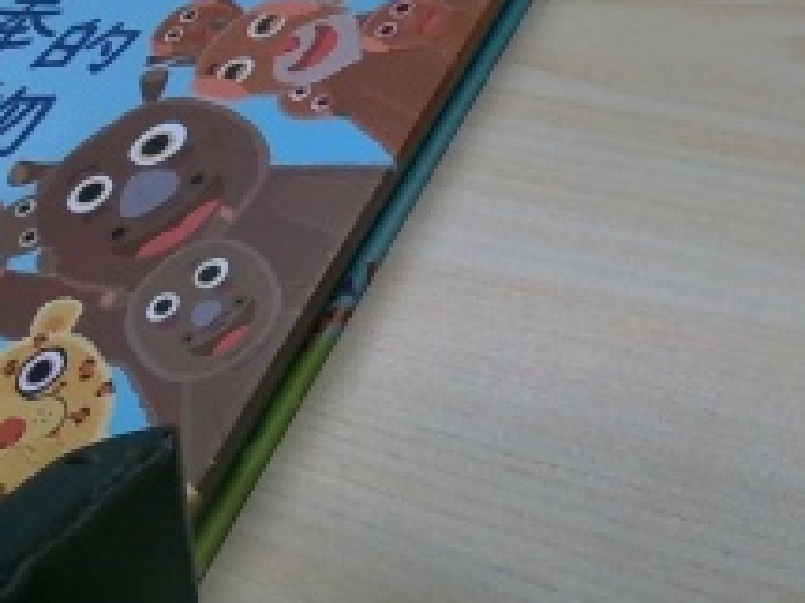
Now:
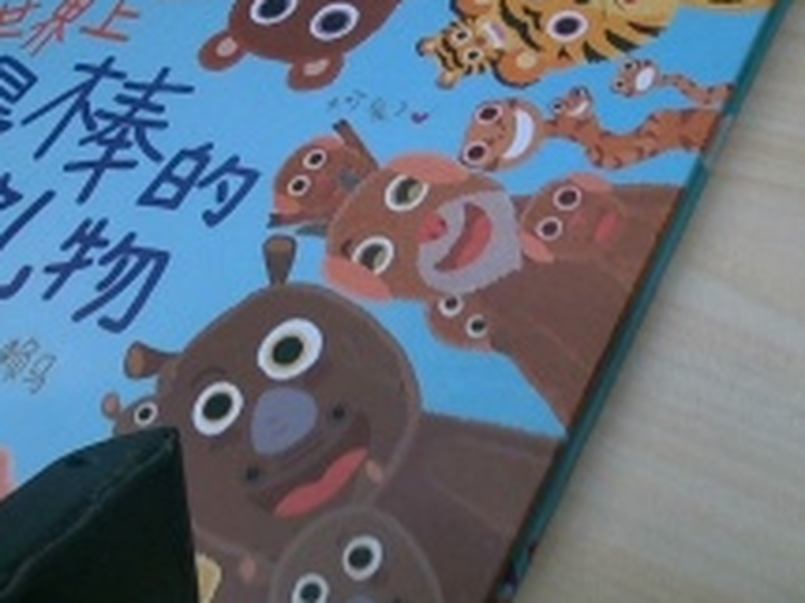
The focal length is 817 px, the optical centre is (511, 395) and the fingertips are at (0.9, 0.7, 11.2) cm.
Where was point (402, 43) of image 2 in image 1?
out of view
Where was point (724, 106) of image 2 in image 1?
out of view
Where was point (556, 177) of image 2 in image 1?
out of view
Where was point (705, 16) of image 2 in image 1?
out of view
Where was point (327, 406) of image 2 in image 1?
[188, 176]
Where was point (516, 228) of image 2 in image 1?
[358, 34]
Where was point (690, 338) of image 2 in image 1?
[517, 112]
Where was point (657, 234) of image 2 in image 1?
[476, 21]
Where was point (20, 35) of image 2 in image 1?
out of view
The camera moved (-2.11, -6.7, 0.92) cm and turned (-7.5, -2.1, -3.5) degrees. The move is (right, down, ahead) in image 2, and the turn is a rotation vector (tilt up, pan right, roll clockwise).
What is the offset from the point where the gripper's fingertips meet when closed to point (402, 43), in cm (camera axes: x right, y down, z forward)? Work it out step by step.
Match in image 1: out of view, so can't triangulate
Depth by eye ≈ 17.7 cm
Right of the camera = (x - centre x) * depth / focal length = (402 - 511) * 17.7 / 817 = -2.4 cm
Down from the camera = (y - centre y) * depth / focal length = (43 - 395) * 17.7 / 817 = -7.6 cm
Offset = (right, down, depth) - fingertips = (-2.4, -7.6, 17.7) - (0.9, 0.7, 11.2) = (-3.3, -8.3, 6.5) cm
Would closing now pinch that exact spot? no
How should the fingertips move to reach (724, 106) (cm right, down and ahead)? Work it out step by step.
Match in image 1: out of view, so can't triangulate
Depth by eye ≈ 15.2 cm
Right of the camera = (x - centre x) * depth / focal length = (724 - 511) * 15.2 / 817 = 4.0 cm
Down from the camera = (y - centre y) * depth / focal length = (106 - 395) * 15.2 / 817 = -5.4 cm
Offset = (right, down, depth) - fingertips = (4.0, -5.4, 15.2) - (0.9, 0.7, 11.2) = (3.1, -6.1, 4.0) cm
Would closing now pinch that exact spot? no
